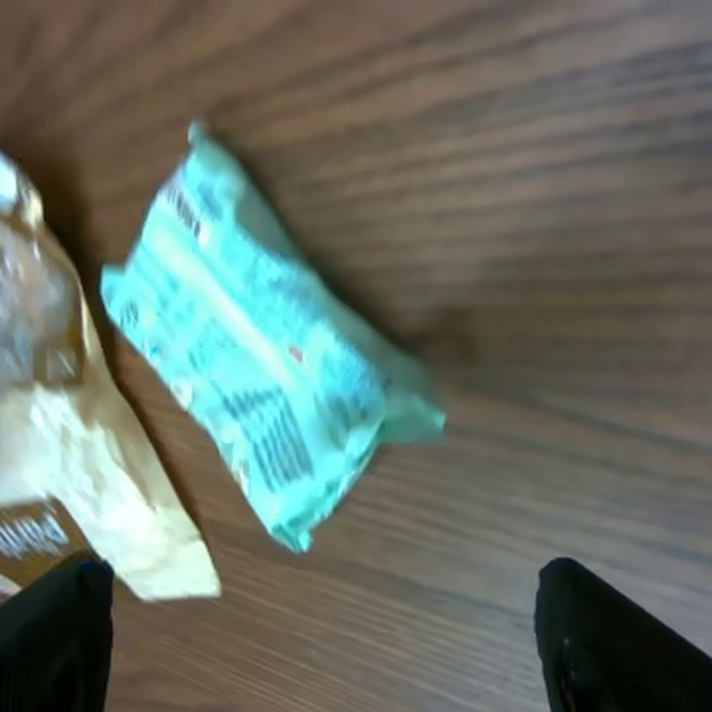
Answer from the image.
Tell me the along-axis distance from the gripper's tips to the teal foil packet located at [295, 384].
(1) 1.8 cm
(2) 3.2 cm
(3) 5.6 cm
(4) 9.7 cm
=> (4) 9.7 cm
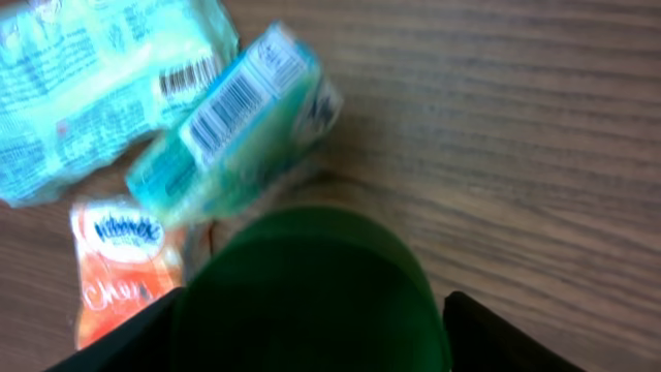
Tell me the along-axis distance from the gripper's tips to the teal foil packet located at [266, 113].
(1) 4.5 cm
(2) 2.8 cm
(3) 7.2 cm
(4) 1.7 cm
=> (2) 2.8 cm
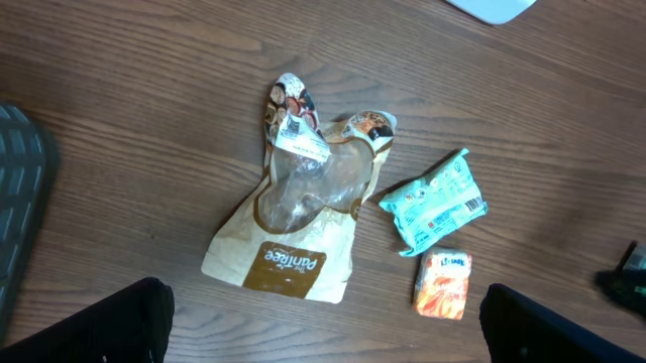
Tell me the along-axis distance from the gripper's tips to the teal packet located at [436, 203].
(1) 50.1 cm
(2) 23.5 cm
=> (2) 23.5 cm
